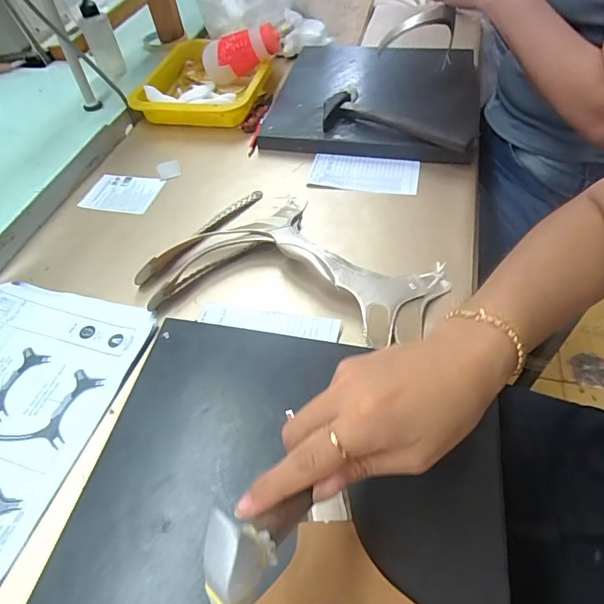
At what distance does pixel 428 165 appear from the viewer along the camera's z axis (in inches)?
22.96

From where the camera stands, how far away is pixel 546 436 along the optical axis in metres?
0.458

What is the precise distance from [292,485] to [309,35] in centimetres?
80.8

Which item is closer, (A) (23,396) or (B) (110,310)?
(A) (23,396)

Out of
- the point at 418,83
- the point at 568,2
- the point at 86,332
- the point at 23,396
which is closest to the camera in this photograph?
the point at 23,396

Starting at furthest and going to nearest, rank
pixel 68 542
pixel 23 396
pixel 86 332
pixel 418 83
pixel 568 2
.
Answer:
pixel 418 83, pixel 568 2, pixel 86 332, pixel 23 396, pixel 68 542

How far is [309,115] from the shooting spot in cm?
63.7

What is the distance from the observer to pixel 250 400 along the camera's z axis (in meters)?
0.367

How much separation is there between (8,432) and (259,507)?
11.38 inches

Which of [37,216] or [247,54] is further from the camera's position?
[247,54]

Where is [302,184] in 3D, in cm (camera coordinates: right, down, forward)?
(0.1, -15.4, 57.1)

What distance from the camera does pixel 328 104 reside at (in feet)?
2.000

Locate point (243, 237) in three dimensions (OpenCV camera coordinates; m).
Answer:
(-0.066, -0.072, 0.490)

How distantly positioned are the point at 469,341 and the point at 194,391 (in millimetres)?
232

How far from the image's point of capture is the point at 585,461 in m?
0.400

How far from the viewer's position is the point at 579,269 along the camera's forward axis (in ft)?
0.985

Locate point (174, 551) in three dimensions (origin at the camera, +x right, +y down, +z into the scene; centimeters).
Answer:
(-8.8, 17.2, 30.0)

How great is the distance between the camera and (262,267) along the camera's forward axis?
489 mm

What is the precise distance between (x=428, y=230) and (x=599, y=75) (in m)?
0.238

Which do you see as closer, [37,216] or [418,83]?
[37,216]

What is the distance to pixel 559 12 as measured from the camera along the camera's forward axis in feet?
1.668

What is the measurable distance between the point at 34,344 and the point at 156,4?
665 millimetres

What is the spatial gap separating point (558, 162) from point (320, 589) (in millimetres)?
633
